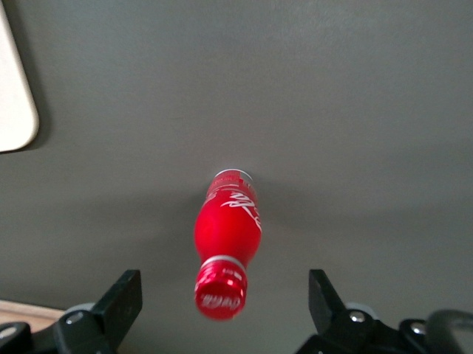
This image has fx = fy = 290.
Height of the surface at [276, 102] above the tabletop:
0 millimeters
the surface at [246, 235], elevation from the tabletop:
139 millimeters
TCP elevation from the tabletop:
163 millimeters
